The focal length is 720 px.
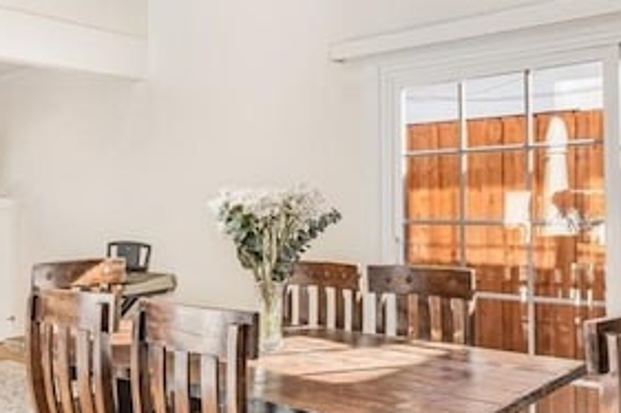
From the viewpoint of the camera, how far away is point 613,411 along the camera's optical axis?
1.54 metres

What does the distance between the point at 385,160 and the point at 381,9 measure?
841 millimetres

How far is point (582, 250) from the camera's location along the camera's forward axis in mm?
3436

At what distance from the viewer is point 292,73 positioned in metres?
4.52

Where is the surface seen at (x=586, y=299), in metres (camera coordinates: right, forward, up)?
(1.28, 3.42, -0.43)

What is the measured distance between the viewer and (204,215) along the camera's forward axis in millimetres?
5083

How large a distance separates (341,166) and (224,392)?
2551mm

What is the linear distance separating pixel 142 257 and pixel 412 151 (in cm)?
245

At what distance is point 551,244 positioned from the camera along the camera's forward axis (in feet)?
11.6

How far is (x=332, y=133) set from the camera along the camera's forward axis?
429cm

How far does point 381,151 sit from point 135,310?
2319 mm

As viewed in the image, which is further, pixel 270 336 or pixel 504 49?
pixel 504 49

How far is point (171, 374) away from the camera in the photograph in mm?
1921

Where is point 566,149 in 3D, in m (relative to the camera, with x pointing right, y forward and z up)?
(1.21, 3.48, 0.27)

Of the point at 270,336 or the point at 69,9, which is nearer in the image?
the point at 270,336

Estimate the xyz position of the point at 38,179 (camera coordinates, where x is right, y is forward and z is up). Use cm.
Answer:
(-250, 647, 24)

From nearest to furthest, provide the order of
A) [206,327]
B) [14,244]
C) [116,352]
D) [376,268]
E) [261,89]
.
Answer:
1. [206,327]
2. [116,352]
3. [376,268]
4. [261,89]
5. [14,244]

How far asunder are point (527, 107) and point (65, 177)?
4.18m

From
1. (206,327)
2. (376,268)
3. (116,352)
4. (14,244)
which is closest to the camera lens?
(206,327)

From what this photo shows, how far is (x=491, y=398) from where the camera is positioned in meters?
1.98

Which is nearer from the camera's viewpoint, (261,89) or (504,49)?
(504,49)

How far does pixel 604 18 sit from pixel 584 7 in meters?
0.10

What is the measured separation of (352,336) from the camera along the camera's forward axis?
289cm
